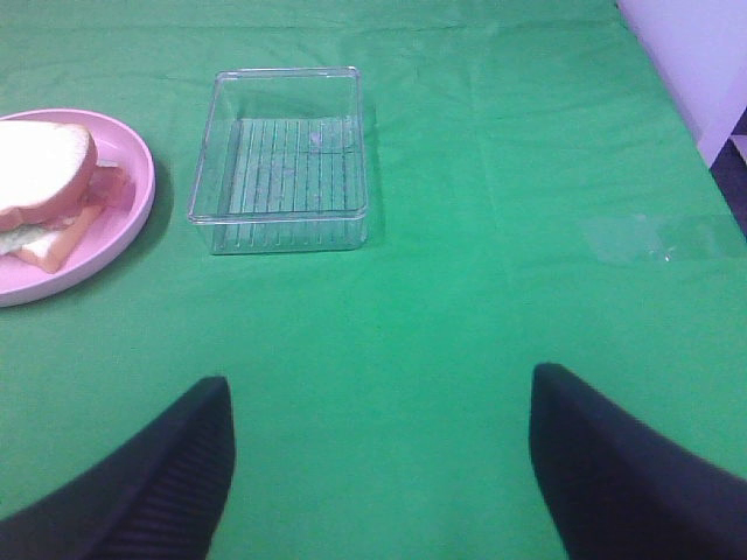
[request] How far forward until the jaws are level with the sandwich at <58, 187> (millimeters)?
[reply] 322 mm
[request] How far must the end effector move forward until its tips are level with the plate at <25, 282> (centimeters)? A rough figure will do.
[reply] 30 cm
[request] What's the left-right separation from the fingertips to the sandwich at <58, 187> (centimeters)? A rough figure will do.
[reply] 22 cm to the left
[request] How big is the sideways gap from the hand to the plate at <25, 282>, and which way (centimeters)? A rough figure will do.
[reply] 25 cm to the left
